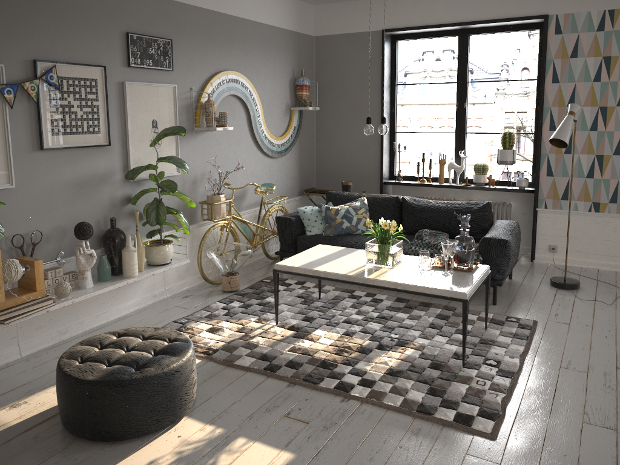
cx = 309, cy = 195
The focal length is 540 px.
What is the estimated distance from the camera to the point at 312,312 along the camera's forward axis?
14.3 feet

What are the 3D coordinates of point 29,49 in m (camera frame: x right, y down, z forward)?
(-1.87, -0.98, 3.58)

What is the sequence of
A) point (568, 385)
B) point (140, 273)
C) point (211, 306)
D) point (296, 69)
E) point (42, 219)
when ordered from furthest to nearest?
point (296, 69) → point (211, 306) → point (140, 273) → point (42, 219) → point (568, 385)

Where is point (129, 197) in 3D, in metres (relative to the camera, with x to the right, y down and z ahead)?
(-1.48, 0.01, 4.41)

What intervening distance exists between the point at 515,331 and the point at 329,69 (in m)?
4.09

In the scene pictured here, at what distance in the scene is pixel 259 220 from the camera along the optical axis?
5718 millimetres

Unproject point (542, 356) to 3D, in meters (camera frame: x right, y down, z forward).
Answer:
(1.55, 1.08, 3.59)

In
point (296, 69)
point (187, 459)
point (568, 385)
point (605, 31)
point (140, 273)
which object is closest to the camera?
point (187, 459)

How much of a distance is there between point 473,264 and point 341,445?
5.88ft

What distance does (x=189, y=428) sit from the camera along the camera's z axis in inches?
110

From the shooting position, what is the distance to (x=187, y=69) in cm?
490

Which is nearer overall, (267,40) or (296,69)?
(267,40)

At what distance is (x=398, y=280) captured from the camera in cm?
361

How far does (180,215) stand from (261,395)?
74.4 inches

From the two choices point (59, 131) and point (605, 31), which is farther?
point (605, 31)

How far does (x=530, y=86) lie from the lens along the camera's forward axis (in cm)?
3411

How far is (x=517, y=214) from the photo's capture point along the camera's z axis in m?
6.23

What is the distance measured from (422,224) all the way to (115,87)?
3.08 m

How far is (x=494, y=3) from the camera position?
578 cm

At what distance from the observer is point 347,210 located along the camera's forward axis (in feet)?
18.0

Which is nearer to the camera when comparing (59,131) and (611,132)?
(59,131)

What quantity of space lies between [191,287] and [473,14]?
4186 millimetres

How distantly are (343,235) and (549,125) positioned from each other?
2497 mm
